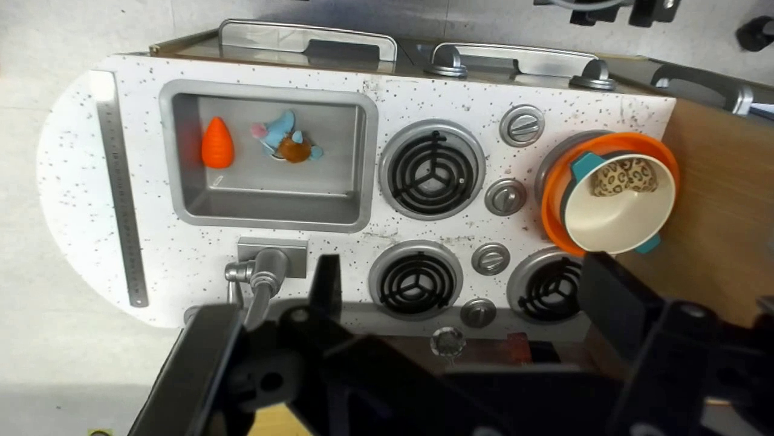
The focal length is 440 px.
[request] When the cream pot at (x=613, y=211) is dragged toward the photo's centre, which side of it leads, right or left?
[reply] Left
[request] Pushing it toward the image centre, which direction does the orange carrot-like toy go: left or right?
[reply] Right
